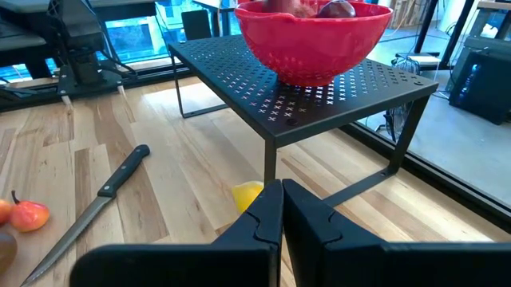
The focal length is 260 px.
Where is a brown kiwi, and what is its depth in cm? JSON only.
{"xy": [8, 240], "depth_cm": 24.2}
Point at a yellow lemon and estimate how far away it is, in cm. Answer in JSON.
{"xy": [247, 190], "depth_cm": 29.0}
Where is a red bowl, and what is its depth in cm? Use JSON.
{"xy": [309, 48], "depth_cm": 21.2}
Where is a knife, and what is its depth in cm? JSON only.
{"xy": [107, 194], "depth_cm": 31.8}
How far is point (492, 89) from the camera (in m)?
2.097
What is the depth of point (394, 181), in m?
0.353
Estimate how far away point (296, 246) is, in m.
0.080
